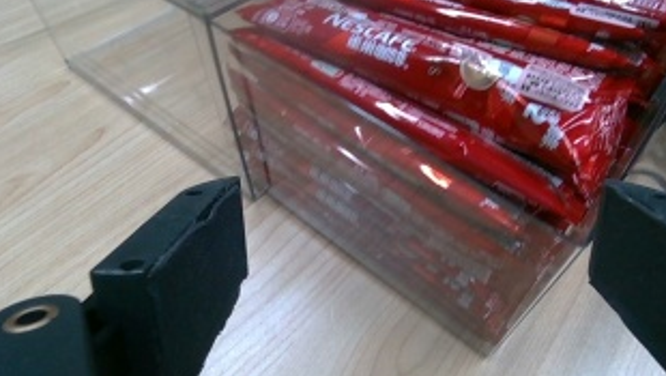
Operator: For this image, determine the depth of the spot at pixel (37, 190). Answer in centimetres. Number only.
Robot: 26.2
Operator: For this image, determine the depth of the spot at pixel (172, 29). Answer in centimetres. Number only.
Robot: 19.3
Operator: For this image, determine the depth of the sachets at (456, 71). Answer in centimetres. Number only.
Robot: 14.8
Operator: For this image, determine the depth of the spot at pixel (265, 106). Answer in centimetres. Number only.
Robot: 20.0
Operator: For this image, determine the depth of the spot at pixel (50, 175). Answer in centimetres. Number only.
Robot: 27.0
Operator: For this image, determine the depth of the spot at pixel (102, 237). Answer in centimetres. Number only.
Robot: 24.2
